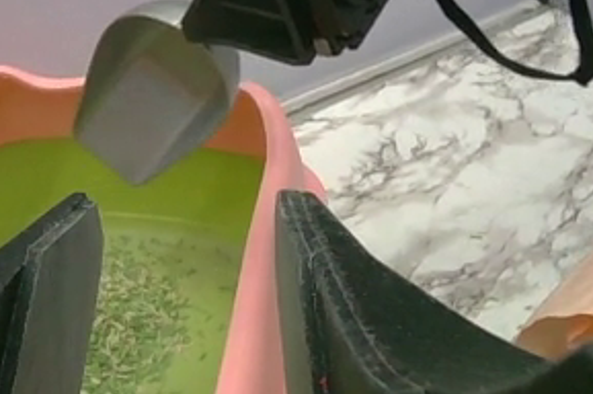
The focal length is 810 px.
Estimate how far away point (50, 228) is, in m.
0.121
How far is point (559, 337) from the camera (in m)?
0.199
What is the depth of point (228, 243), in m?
0.594
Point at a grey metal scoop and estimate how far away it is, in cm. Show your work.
Pixel: (161, 89)
Endpoints: (99, 42), (206, 141)
Size in the image = √((206 - 99)² + (141 - 42)²) = 146 px
Physical size ≈ 8.5 cm
Distance = focal length · physical size / size in the image = 810 · 8.5 / 146 = 47.2 cm
